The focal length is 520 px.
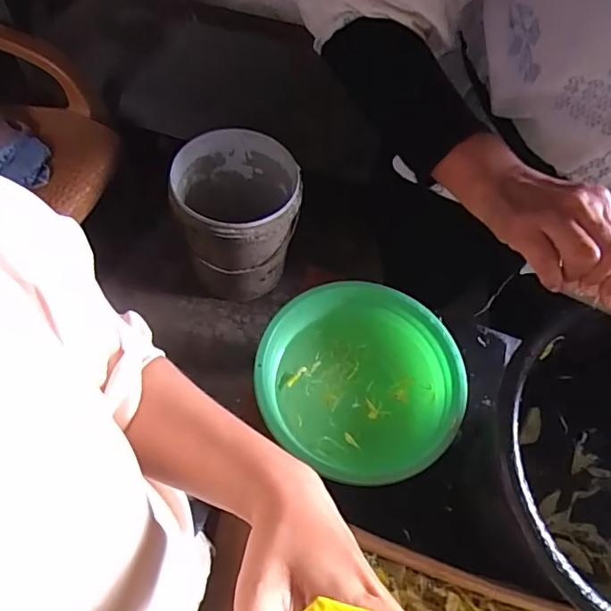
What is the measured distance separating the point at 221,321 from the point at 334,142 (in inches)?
21.81

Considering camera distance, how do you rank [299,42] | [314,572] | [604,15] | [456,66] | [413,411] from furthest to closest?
[299,42] → [413,411] → [456,66] → [604,15] → [314,572]

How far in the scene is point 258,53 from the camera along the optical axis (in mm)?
1160

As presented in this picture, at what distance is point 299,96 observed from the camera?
47.79 inches

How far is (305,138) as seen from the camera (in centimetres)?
132.4

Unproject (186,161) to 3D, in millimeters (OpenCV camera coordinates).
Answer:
(-282, -341, 1238)

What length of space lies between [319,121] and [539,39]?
0.854 metres

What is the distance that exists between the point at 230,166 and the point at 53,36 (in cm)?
51.6

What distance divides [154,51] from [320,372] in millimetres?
992

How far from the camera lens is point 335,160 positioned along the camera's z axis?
1.345 metres

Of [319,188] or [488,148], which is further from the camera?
[319,188]

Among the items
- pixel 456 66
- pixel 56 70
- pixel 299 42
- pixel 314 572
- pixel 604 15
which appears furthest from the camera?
pixel 56 70

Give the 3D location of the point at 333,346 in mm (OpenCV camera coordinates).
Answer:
(35, 51, 659)

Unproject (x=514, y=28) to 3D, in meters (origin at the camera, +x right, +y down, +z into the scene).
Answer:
(0.185, -0.245, 0.462)

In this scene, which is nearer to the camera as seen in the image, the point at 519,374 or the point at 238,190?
the point at 519,374

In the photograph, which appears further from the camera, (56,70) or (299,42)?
(56,70)

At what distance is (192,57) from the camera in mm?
1237

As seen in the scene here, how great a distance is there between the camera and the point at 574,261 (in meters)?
0.355

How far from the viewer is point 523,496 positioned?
1.305ft

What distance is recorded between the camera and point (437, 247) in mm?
1396

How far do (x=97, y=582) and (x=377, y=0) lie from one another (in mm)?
475

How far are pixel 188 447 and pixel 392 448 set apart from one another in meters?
0.324

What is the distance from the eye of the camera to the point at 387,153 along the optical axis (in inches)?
49.26
